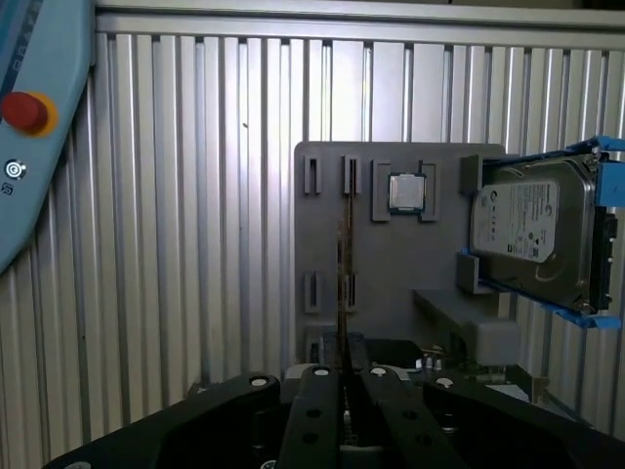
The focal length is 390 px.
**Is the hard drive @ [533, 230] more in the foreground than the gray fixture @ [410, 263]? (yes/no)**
Yes.

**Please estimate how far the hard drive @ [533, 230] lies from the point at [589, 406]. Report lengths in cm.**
Roughly 26.9 cm.

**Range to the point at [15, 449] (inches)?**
Roughly 15.0 in.

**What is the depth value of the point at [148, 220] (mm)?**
Roughly 367 mm.

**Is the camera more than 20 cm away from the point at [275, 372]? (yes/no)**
Yes.

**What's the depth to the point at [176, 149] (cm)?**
Roughly 36.3 cm.

